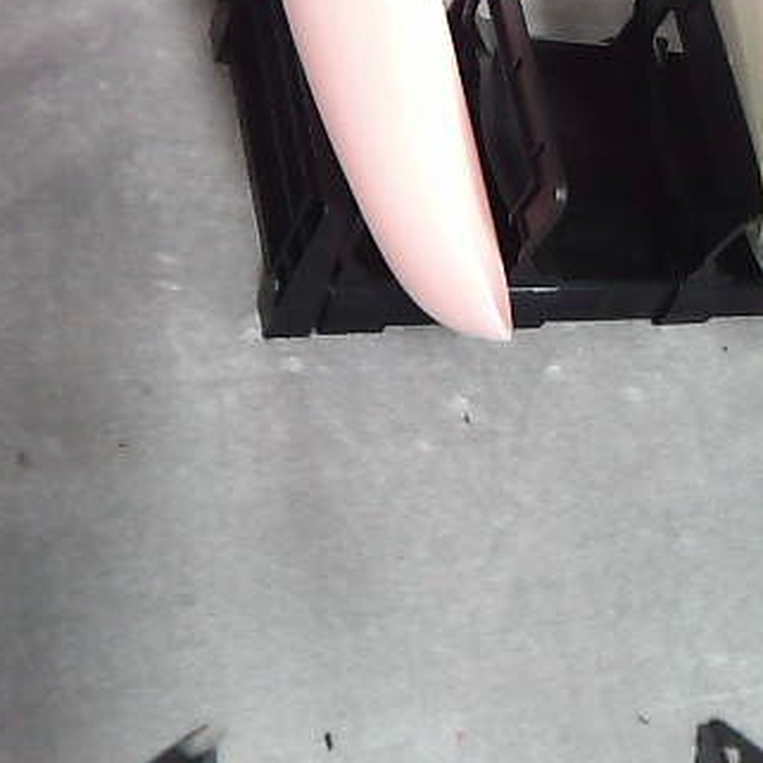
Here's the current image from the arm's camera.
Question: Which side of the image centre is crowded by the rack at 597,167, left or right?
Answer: right

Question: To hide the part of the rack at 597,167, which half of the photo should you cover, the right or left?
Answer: right

